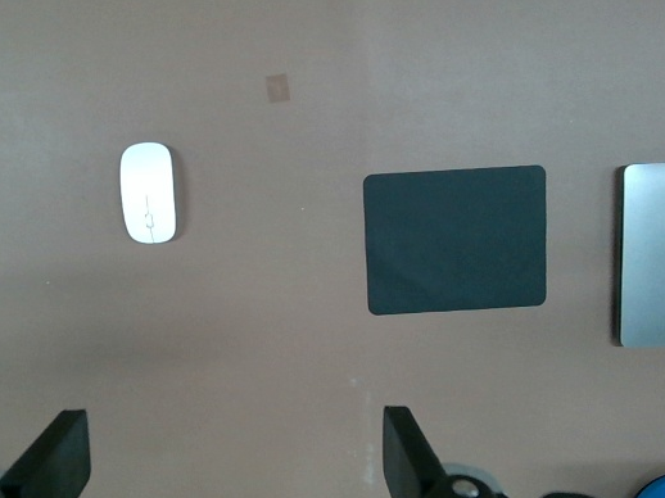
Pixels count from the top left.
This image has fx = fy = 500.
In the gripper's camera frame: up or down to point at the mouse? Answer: Up
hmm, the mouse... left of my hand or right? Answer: Left
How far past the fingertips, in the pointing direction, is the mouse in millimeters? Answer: ~398 mm
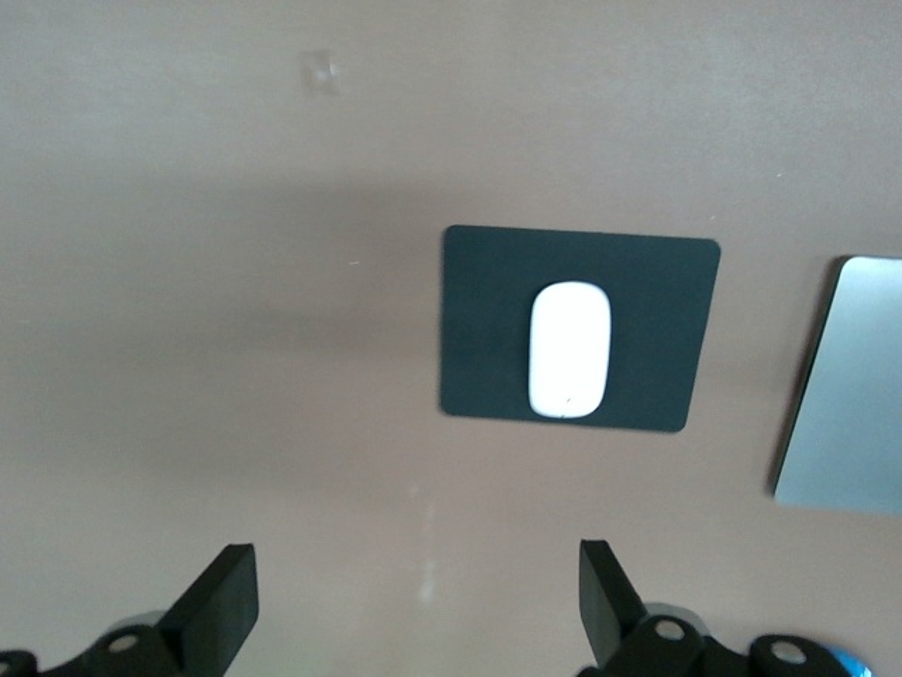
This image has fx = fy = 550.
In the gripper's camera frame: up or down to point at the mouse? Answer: Up
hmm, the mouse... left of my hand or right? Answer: Right
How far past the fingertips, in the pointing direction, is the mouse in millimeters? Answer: ~265 mm
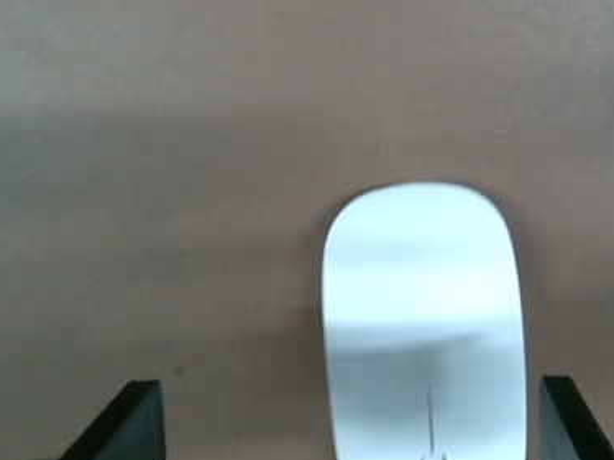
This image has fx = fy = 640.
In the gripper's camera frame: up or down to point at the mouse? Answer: Up
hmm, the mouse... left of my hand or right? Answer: Right
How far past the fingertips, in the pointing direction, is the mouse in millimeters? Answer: ~18 mm
